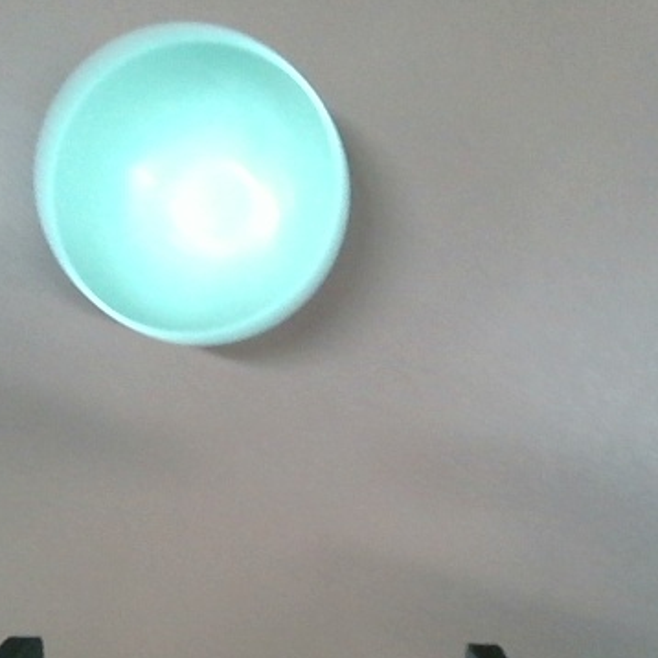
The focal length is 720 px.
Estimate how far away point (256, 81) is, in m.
0.324
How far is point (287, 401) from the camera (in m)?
0.377
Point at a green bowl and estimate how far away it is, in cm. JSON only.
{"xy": [193, 193], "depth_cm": 35.8}
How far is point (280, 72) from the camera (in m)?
0.310
